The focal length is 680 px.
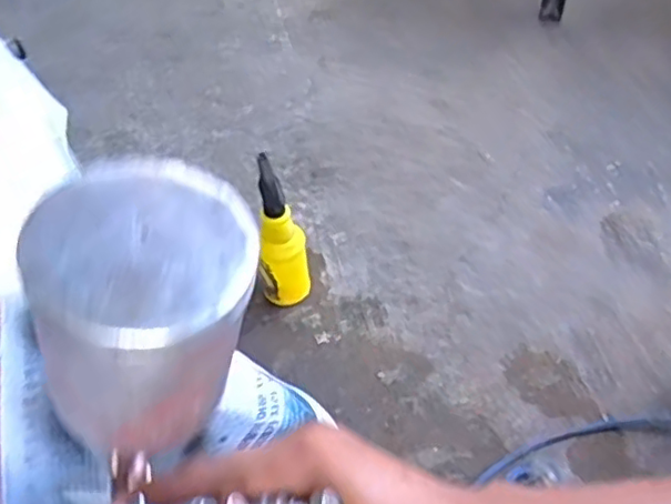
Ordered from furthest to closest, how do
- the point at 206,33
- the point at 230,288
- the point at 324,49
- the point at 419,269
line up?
the point at 206,33 > the point at 324,49 > the point at 419,269 > the point at 230,288

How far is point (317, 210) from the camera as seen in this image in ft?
4.002

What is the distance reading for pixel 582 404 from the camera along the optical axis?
3.063 feet

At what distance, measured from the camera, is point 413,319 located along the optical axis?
1.048m

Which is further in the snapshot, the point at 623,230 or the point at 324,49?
the point at 324,49

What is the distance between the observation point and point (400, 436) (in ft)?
3.020

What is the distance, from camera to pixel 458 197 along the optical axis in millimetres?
1237

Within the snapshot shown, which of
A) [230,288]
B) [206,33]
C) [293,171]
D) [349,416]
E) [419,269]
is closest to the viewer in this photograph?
[230,288]

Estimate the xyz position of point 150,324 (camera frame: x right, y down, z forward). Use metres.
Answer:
(-0.057, 0.022, 0.207)

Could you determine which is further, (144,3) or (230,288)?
(144,3)

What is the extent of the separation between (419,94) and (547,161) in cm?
31.0

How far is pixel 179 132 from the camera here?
142.4 cm

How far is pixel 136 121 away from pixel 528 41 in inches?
36.12

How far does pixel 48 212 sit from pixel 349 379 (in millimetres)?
792

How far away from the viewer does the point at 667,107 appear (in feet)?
4.825

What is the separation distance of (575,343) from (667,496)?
742 millimetres

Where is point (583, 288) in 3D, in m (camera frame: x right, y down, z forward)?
(0.390, 0.057, 1.086)

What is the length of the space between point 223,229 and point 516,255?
0.954 metres

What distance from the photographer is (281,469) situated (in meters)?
0.259

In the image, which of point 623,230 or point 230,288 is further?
point 623,230

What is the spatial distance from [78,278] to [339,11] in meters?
1.670

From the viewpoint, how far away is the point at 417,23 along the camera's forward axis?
1678 mm

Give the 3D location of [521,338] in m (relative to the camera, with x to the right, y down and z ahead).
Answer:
(0.276, 0.127, 1.020)
